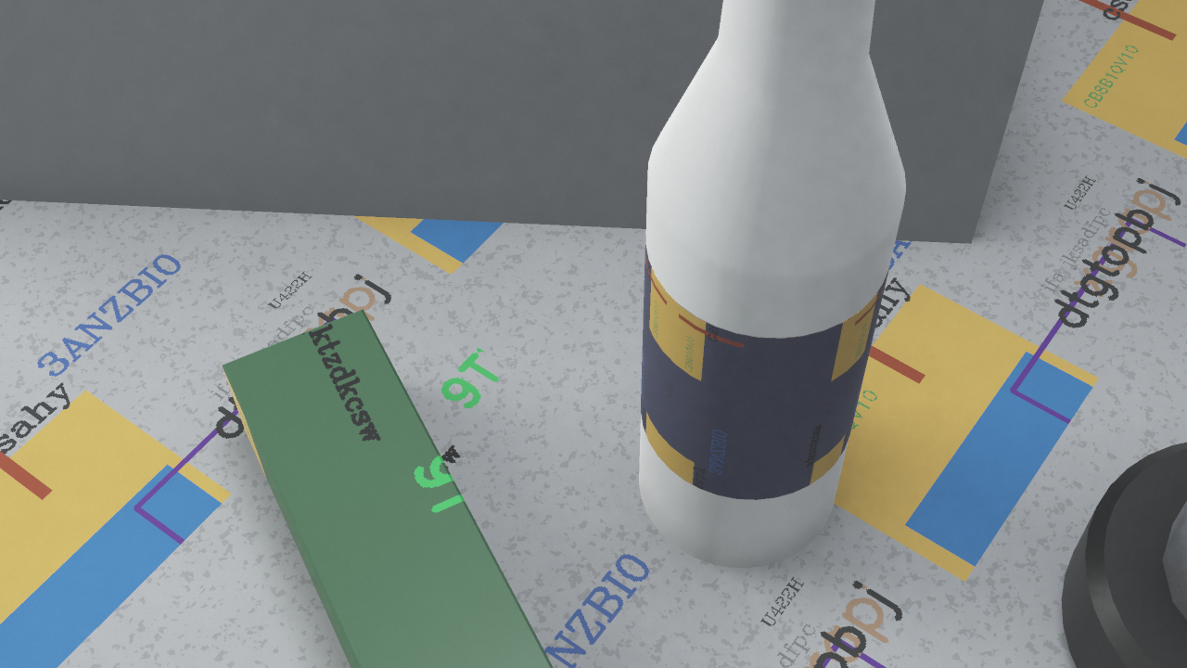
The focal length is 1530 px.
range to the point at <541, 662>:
39.1 centimetres
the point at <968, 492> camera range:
46.3 centimetres
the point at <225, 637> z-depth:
43.7 centimetres
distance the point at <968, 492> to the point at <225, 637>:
22.4 centimetres
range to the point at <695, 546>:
44.6 centimetres
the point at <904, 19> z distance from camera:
44.2 centimetres
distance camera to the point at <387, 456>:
42.8 centimetres
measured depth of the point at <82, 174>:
52.3 centimetres
